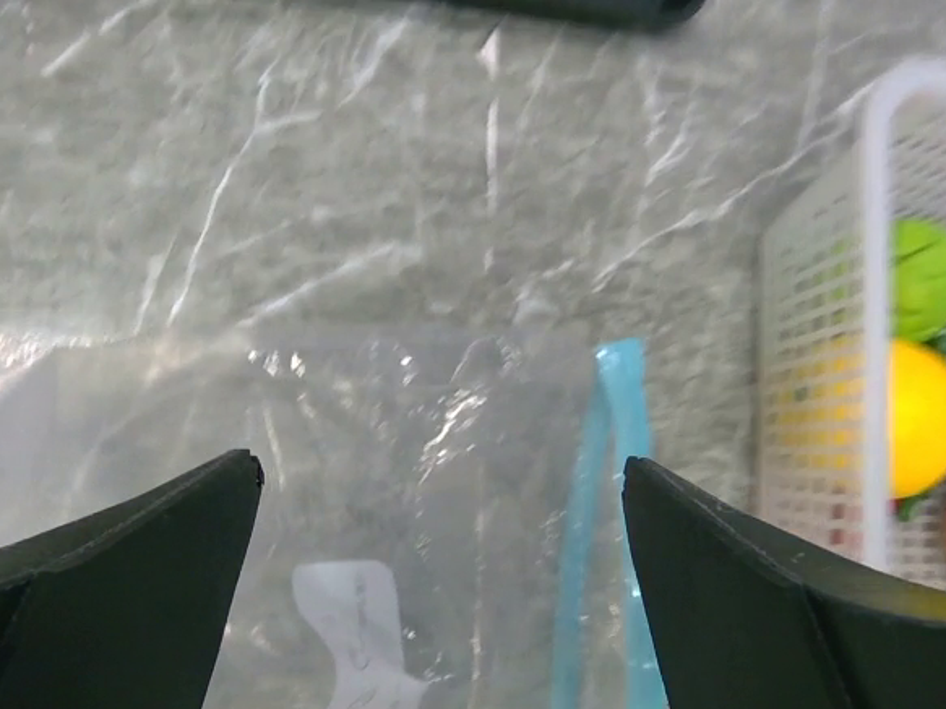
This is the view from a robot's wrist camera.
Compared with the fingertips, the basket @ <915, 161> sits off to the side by 0.224 metres to the right.
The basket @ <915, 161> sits 0.307 metres from the camera.
